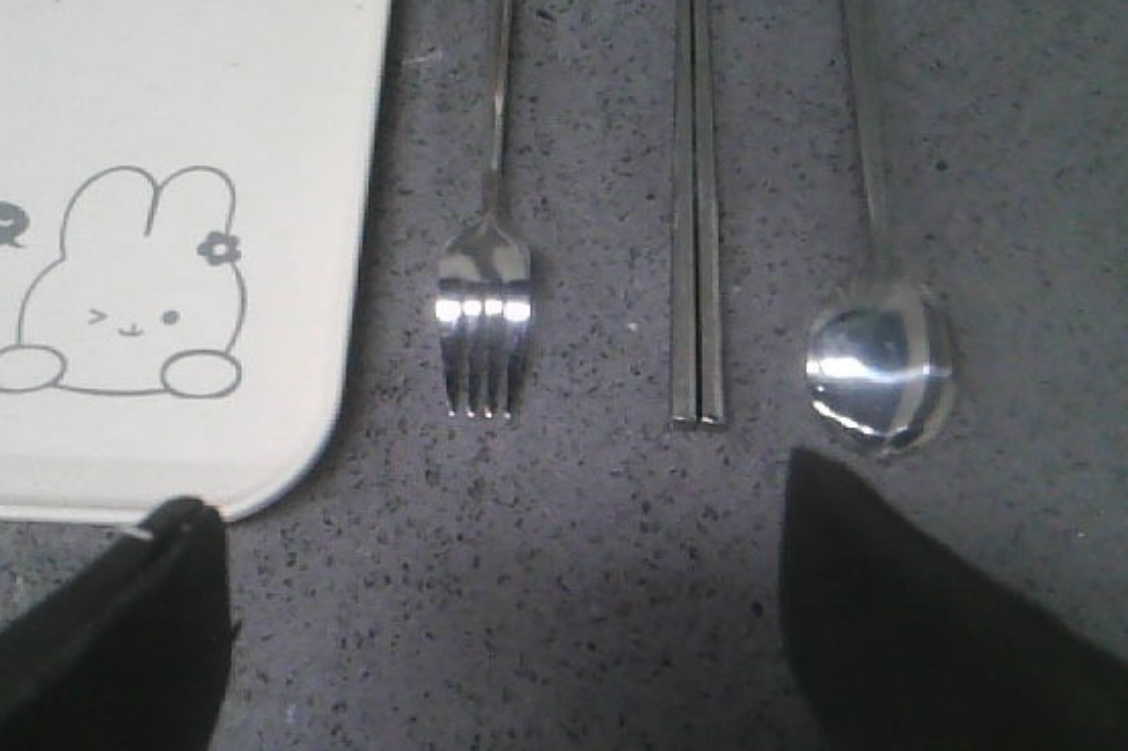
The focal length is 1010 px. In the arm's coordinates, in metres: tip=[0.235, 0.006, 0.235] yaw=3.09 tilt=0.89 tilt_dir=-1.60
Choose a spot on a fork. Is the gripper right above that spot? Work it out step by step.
Fork: at (482, 307)
Where the gripper would land: (534, 712)
Offset right in the picture: about -0.011 m
Offset up in the picture: about 0.100 m
Picture right, in the arm's axes = (cos(yaw), sin(yaw)) = (cos(3.09), sin(3.09)) = (-0.999, 0.052)
Picture up, in the arm's axes = (-sin(yaw), cos(yaw)) = (-0.052, -0.999)
Move = offset right * picture right + offset up * picture up = -0.011 * (-0.999, 0.052) + 0.100 * (-0.052, -0.999) = (0.006, -0.100) m
Goal = tip + move = (0.235, 0.006) + (0.006, -0.100) = (0.241, -0.094) m
Length of the move = sqrt(0.006^2 + (-0.100)^2) = 0.100 m
Lined up (within 0.02 m)? 0.100 >= 0.02, so no
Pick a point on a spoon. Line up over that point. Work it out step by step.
Spoon: at (881, 340)
Where the gripper would land: (534, 712)
Offset right in the picture: about 0.093 m
Offset up in the picture: about 0.088 m
Picture right, in the arm's axes = (cos(yaw), sin(yaw)) = (cos(3.09), sin(3.09)) = (-0.999, 0.052)
Picture up, in the arm's axes = (-sin(yaw), cos(yaw)) = (-0.052, -0.999)
Move = offset right * picture right + offset up * picture up = 0.093 * (-0.999, 0.052) + 0.088 * (-0.052, -0.999) = (-0.097, -0.083) m
Goal = tip + move = (0.235, 0.006) + (-0.097, -0.083) = (0.138, -0.077) m
Length of the move = sqrt((-0.097)^2 + (-0.083)^2) = 0.128 m
Already lined up (within 0.02 m)? 0.128 >= 0.02, so no
